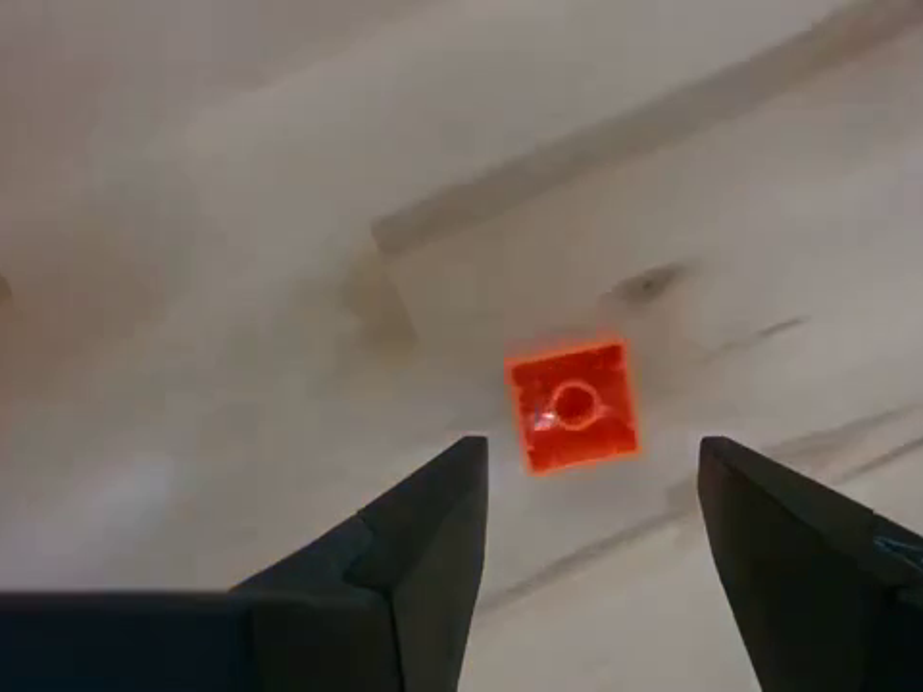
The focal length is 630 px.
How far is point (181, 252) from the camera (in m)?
0.173
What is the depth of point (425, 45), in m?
0.169
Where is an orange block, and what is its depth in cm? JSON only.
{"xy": [570, 387], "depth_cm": 16.4}
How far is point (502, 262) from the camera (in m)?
0.180
